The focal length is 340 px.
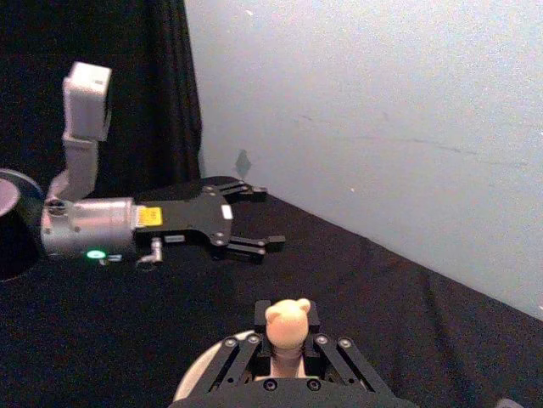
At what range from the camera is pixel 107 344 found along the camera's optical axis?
0.356m

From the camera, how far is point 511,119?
36.8cm

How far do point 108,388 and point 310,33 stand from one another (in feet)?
1.856

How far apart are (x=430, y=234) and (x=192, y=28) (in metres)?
0.750

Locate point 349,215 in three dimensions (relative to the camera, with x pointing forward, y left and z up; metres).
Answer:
(0.594, -0.142, -0.020)

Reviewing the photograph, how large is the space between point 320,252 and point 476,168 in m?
0.244

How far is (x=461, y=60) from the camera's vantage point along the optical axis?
0.392 metres

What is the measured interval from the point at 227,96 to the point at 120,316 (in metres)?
0.568

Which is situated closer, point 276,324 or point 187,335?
point 276,324

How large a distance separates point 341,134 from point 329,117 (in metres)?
0.038

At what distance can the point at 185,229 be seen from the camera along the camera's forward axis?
32.8cm

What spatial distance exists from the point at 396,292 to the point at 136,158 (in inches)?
30.26

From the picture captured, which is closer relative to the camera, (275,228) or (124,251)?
(124,251)

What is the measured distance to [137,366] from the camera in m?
0.330

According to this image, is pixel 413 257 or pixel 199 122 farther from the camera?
pixel 199 122

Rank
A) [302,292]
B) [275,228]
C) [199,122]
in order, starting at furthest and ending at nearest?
[199,122]
[275,228]
[302,292]

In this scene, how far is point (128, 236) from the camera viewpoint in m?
0.315

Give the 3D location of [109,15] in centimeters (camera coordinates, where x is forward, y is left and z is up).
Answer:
(78.3, 37.9, 44.6)

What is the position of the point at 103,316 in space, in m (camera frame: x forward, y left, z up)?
(0.394, 0.198, -0.134)

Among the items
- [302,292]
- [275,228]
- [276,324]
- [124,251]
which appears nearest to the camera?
[276,324]

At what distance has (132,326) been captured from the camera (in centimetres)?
38.1

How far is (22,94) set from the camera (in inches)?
28.86

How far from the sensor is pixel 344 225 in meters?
0.607
